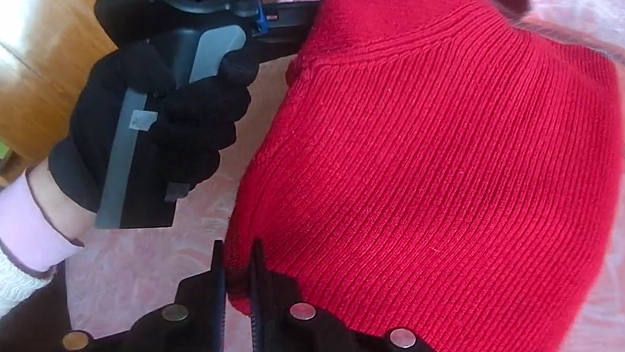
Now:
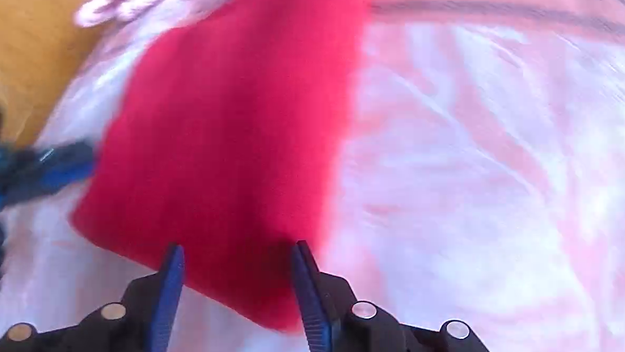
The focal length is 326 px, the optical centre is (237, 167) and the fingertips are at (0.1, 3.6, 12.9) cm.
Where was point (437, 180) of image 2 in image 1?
[590, 330]
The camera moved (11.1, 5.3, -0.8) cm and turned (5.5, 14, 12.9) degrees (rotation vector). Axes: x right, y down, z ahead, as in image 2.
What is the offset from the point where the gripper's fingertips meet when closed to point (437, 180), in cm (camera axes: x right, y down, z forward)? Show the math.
Match in image 1: (590, 330)
Lens distortion: too large to triangulate
Estimated depth: about 13.0 cm
Right of the camera: about 9.3 cm
Down from the camera: about 0.6 cm
Offset = (right, down, depth) - fingertips = (9.3, 0.6, 13.0) - (0.1, 3.6, 12.9) = (9.2, -3.0, 0.1) cm
Between the fingers? no
